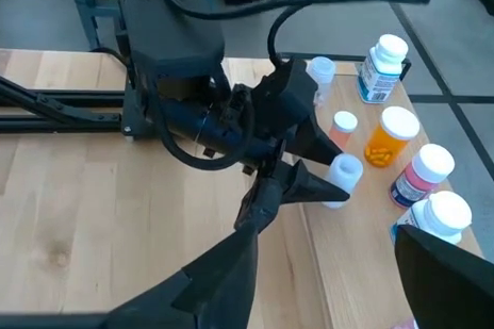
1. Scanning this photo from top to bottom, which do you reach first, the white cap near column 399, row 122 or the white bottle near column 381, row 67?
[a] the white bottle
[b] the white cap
[a]
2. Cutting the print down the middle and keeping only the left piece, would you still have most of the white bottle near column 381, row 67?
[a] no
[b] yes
[a]
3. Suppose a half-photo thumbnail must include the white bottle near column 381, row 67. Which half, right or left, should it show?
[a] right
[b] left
[a]
